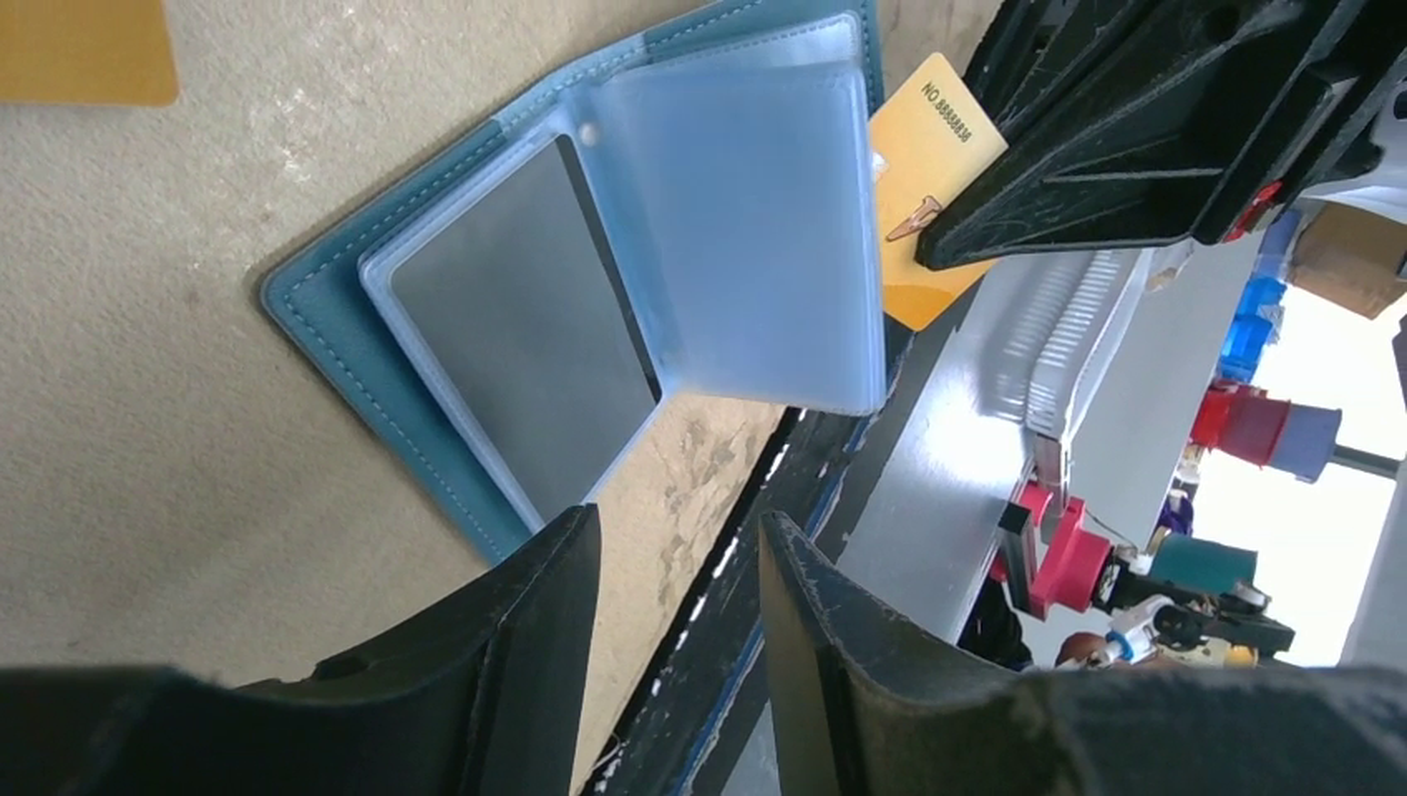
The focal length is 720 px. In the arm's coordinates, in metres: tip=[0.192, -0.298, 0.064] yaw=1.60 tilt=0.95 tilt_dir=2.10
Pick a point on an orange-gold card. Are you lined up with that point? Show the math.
Orange-gold card: at (934, 140)
Spot straight below the gripper: (537, 454)
Offset right in the image ≈ 0.083 m
Offset up in the image ≈ 0.071 m
Image right, in the arm's axes = (cos(yaw), sin(yaw)) = (cos(1.60), sin(1.60)) = (-0.029, 1.000)
Image up, in the arm's axes = (-sin(yaw), cos(yaw)) = (-1.000, -0.029)
Move = offset right · image right + offset up · image up = 0.083 · (-0.029, 1.000) + 0.071 · (-1.000, -0.029) = (-0.073, 0.081) m
Goal = tip + move = (0.192, -0.298) + (-0.073, 0.081) = (0.119, -0.217) m
Distance to move = √((-0.073)² + 0.081²) = 0.109 m
Lined up (within 0.02 m)? 0.109 ≥ 0.02, so no
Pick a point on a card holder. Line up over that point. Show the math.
Card holder: at (642, 264)
Spot straight below the gripper: (537, 454)
Offset right in the image ≈ 0.037 m
Offset up in the image ≈ 0.040 m
Image right, in the arm's axes = (cos(yaw), sin(yaw)) = (cos(1.60), sin(1.60)) = (-0.029, 1.000)
Image up, in the arm's axes = (-sin(yaw), cos(yaw)) = (-1.000, -0.029)
Move = offset right · image right + offset up · image up = 0.037 · (-0.029, 1.000) + 0.040 · (-1.000, -0.029) = (-0.041, 0.036) m
Goal = tip + move = (0.192, -0.298) + (-0.041, 0.036) = (0.151, -0.262) m
Distance to move = √((-0.041)² + 0.036²) = 0.055 m
Lined up already (within 0.02 m)? 0.055 ≥ 0.02, so no
